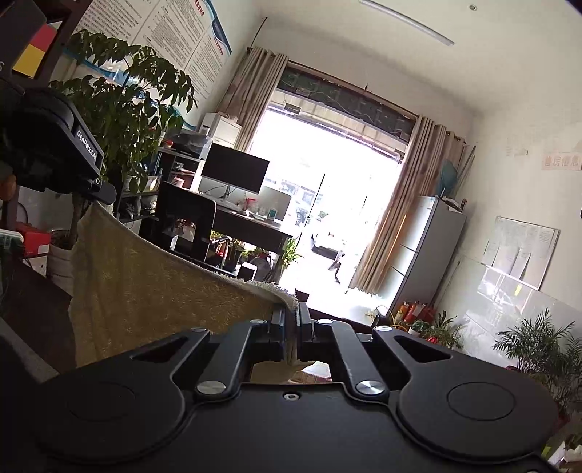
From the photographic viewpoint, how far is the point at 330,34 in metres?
2.840

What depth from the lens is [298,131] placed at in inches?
132.49

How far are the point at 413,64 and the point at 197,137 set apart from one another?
9.524 ft

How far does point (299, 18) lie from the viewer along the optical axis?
2.674 meters

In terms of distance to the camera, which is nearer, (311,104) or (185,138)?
(185,138)

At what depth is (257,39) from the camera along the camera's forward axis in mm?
2991

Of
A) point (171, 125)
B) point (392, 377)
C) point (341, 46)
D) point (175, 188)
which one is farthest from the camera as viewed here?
point (341, 46)

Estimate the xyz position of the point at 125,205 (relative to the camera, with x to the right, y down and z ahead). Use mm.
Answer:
(-1152, -257, 1629)

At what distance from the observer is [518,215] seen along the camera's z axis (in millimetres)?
2053

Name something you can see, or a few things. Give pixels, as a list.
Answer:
- tan terry towel (153, 291)

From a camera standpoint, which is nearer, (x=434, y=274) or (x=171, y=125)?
(x=171, y=125)

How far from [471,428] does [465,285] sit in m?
3.274

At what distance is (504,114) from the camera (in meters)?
2.465

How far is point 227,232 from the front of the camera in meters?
2.256

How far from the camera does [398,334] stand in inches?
3.24

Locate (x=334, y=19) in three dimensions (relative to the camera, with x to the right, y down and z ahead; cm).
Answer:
(53.3, -276.0, 250.7)

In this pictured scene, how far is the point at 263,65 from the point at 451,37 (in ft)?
7.877

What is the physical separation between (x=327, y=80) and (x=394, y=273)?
270.3cm
